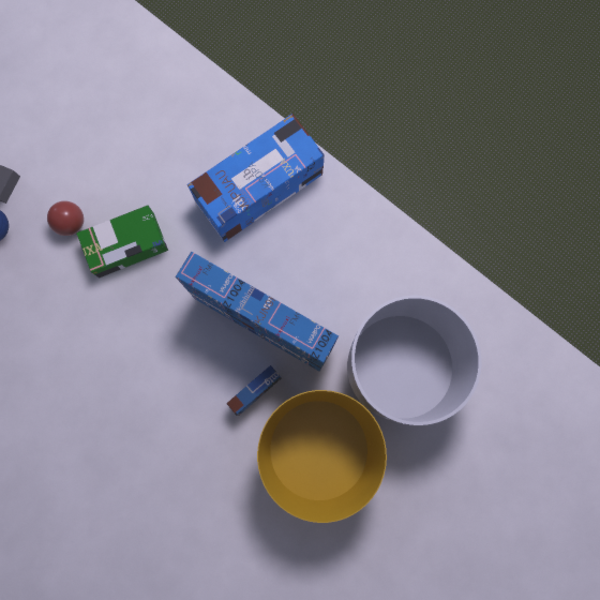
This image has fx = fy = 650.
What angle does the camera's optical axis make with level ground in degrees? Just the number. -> 80
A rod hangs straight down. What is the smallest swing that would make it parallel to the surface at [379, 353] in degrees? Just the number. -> 90
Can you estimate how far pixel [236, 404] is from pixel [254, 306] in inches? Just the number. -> 5.4
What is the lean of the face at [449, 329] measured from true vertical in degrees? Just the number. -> 2
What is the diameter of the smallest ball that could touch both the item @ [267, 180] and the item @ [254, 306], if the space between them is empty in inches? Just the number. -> 1.9
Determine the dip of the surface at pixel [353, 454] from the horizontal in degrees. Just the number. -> 0
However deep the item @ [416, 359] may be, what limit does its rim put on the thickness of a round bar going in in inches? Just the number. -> 5.1
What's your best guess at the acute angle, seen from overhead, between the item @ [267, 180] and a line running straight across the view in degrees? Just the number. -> 36
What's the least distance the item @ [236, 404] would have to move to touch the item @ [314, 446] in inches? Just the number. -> 1.2
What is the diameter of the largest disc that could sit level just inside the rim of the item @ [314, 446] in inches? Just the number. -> 5.1
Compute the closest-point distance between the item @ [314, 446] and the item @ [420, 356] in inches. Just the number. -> 0.2
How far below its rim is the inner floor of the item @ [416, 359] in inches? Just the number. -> 4.1
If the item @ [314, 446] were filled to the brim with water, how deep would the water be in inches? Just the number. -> 4.0
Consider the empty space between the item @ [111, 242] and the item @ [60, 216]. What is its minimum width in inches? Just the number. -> 0.3
